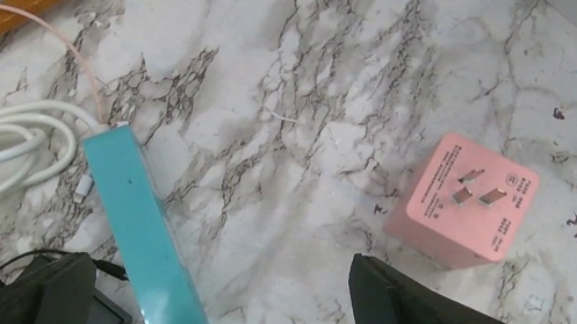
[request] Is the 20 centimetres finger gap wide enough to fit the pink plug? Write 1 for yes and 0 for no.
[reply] 1
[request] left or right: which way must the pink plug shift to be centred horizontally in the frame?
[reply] Left
